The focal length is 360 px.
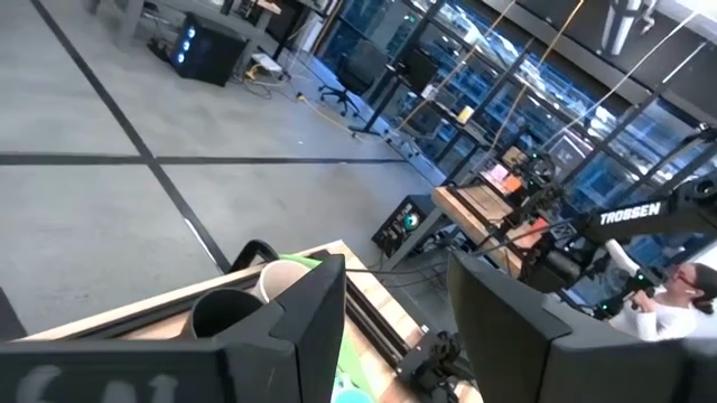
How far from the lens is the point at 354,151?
172.86 inches

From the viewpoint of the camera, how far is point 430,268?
2948mm

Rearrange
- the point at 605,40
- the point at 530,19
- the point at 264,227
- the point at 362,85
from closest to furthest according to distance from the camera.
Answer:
1. the point at 264,227
2. the point at 605,40
3. the point at 530,19
4. the point at 362,85

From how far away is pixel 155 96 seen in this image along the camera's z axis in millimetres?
2684

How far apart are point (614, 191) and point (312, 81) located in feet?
13.89

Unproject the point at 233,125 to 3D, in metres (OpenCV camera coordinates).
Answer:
(-1.092, -0.673, 3.074)

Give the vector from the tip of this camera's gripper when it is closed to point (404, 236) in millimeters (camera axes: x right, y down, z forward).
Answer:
(317, 223, 2673)

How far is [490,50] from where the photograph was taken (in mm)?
4331

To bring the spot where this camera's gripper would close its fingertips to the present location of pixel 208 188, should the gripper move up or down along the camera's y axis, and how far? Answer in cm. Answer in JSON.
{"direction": "up", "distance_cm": 12.1}

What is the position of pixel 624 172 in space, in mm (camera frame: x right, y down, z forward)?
(2814, -345, 3854)

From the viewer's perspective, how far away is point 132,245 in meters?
1.61

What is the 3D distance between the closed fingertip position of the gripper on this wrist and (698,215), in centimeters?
53.5

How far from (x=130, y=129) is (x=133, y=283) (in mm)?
1201

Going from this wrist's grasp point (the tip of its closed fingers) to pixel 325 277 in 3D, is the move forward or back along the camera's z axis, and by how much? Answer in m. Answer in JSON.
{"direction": "back", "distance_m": 0.024}

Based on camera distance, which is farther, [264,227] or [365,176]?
[365,176]

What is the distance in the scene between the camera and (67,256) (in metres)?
1.40

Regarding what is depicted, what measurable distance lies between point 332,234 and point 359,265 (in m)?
1.69

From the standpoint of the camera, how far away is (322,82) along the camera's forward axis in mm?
5511

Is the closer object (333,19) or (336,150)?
(336,150)

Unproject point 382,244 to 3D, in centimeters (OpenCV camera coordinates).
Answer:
(16.4, 31.9, 294.0)

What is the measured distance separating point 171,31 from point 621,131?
15.101 ft

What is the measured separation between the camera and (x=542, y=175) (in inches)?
84.68

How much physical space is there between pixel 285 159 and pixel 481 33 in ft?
9.65

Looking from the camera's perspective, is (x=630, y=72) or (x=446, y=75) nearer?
(x=630, y=72)

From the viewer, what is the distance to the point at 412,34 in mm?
4650

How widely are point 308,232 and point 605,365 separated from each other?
8.283ft

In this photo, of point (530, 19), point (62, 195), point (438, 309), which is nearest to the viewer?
point (62, 195)
